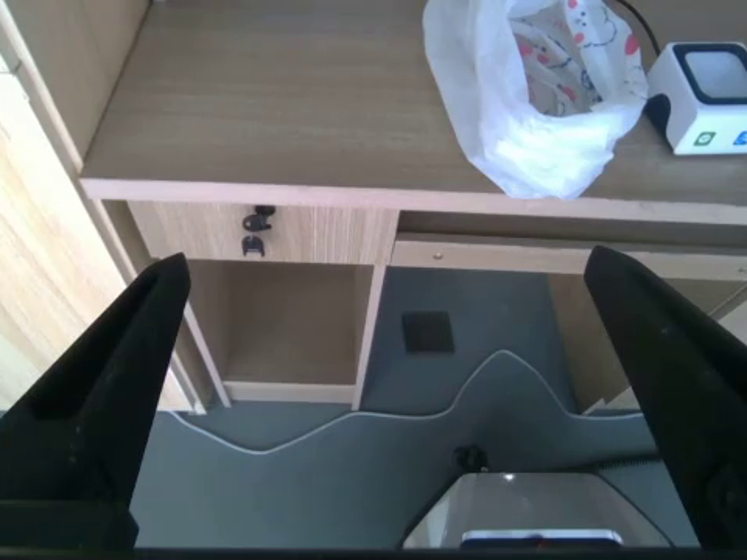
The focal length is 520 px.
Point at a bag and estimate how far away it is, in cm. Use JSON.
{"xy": [505, 80], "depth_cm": 42.4}
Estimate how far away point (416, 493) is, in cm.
94.5
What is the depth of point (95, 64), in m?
0.49
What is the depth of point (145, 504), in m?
0.93
